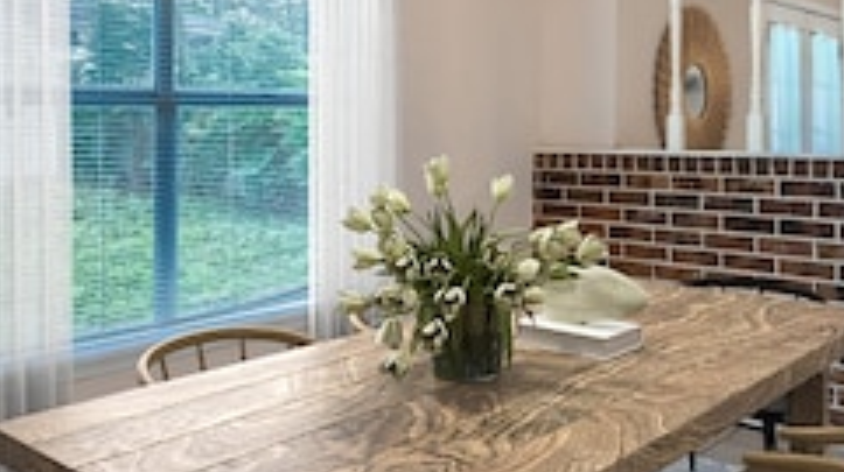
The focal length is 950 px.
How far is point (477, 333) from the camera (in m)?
1.976
